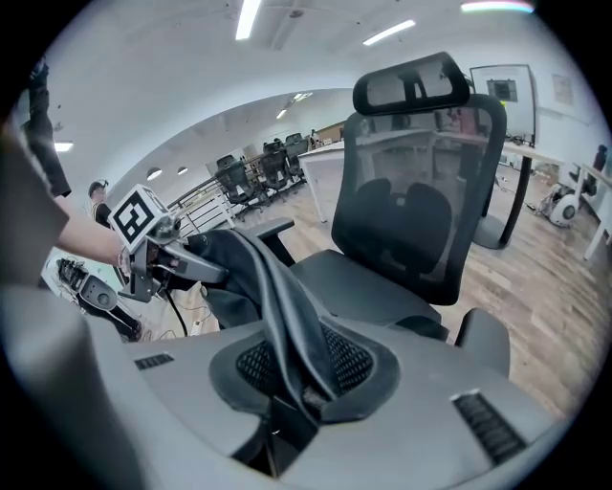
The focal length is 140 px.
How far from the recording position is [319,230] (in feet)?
5.153

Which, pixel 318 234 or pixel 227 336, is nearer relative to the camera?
pixel 227 336

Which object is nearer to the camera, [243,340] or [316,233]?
[243,340]

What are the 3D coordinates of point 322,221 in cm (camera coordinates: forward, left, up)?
(166.2, -19.0, 19.9)

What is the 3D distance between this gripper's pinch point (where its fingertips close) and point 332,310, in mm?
327

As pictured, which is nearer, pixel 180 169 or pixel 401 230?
pixel 401 230

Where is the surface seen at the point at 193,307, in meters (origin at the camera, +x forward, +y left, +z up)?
(1.196, 1.188, -0.729)

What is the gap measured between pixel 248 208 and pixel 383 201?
3.122 meters

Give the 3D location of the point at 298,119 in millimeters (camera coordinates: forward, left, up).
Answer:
(4873, 314, 4876)

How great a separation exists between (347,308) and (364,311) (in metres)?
0.049

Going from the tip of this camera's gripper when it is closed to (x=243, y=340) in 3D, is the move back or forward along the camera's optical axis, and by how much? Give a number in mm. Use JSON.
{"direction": "back", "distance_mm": 41}

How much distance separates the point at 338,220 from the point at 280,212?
1.898 metres

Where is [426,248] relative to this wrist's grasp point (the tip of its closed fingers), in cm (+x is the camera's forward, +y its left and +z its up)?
(20.9, -32.3, 2.7)

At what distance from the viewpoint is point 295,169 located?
8.984 ft

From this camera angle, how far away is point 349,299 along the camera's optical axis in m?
0.401

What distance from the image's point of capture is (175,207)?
2.342 meters

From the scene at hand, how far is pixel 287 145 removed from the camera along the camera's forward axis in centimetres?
231.2

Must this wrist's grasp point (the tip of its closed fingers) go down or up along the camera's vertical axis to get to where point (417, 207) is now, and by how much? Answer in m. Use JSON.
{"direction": "up", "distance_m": 0.137}

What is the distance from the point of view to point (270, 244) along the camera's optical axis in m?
0.501

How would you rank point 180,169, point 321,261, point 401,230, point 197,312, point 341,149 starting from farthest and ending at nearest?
point 180,169 → point 197,312 → point 341,149 → point 321,261 → point 401,230

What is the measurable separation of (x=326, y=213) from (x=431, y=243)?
1.541 m

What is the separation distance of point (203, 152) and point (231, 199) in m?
4.434

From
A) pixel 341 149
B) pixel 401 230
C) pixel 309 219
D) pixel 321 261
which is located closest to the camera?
pixel 401 230

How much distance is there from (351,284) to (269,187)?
2517mm

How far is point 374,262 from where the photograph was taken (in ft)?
1.603

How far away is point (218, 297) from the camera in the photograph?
184mm

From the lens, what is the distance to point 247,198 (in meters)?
2.492
